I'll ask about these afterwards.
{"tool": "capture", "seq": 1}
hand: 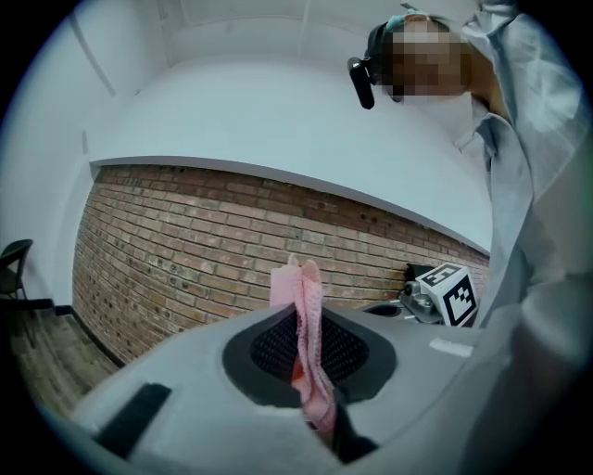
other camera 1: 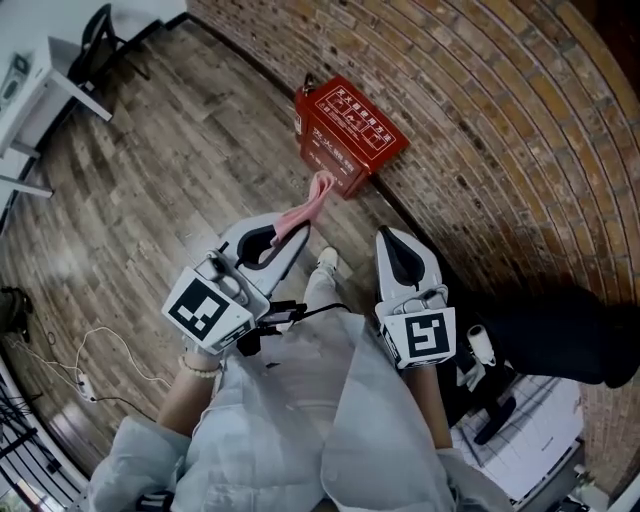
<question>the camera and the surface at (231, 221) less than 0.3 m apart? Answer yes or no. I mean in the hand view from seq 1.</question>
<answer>no</answer>
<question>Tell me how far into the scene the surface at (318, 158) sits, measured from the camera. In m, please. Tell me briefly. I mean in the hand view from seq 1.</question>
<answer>Estimated at 0.590 m.</answer>
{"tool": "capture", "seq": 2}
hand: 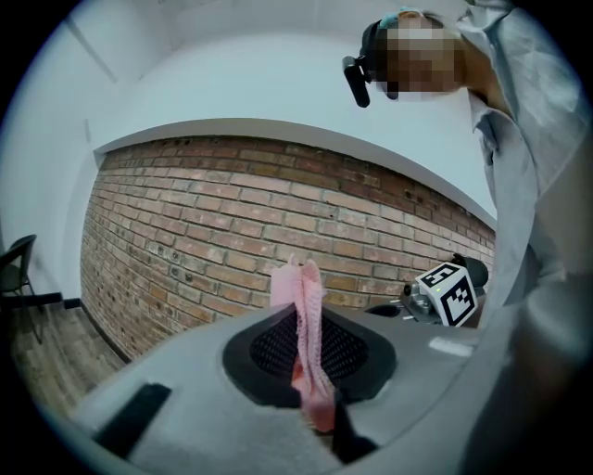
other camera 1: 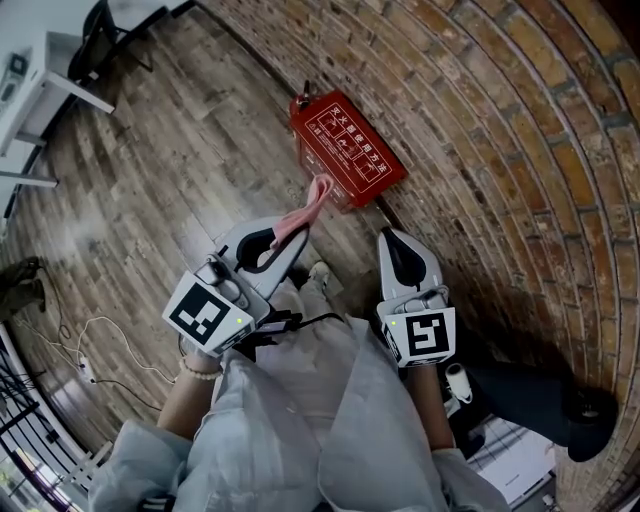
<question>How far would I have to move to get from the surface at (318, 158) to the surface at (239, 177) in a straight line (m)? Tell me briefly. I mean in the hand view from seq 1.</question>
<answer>Just about 0.416 m.</answer>
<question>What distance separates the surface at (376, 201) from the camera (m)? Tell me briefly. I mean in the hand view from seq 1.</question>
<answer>It's roughly 0.644 m from the lens.</answer>
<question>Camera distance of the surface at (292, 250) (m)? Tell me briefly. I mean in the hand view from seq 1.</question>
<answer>Somewhere near 0.647 m.</answer>
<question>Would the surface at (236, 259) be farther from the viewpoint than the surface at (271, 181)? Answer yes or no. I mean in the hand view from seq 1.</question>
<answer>no</answer>
